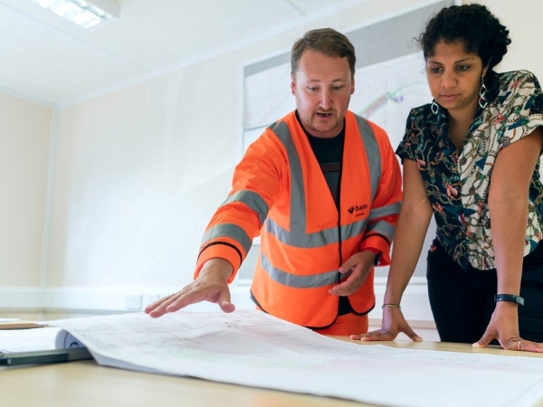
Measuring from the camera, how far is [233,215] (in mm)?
1159

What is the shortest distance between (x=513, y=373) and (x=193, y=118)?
2646 millimetres

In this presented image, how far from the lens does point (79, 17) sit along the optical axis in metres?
2.69

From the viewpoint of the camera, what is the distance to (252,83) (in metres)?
2.77

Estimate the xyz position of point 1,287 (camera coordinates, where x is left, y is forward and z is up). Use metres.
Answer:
(1.75, 3.59, -0.55)

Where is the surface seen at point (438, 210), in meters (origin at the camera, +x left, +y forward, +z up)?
(-0.42, 1.30, -0.02)

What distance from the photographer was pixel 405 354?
77cm

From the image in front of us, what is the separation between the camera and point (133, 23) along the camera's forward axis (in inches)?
107

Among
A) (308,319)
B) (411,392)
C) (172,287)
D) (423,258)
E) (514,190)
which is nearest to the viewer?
(411,392)

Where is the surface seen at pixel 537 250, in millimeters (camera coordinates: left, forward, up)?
(-601, 1166, -106)

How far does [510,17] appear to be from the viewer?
1.92m

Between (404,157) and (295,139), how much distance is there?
0.29 meters

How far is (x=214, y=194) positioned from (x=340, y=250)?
154 cm

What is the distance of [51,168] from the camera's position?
154 inches

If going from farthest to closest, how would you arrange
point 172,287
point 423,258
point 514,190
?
point 172,287 > point 423,258 > point 514,190

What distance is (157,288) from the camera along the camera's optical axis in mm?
3019

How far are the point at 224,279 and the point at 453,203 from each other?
609 millimetres

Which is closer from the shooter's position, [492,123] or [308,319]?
[492,123]

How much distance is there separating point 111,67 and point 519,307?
9.26 feet

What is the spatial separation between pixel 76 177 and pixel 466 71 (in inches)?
122

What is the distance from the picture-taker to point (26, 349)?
82 cm

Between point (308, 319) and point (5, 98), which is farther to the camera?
point (5, 98)

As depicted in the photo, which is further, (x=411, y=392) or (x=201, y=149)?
(x=201, y=149)
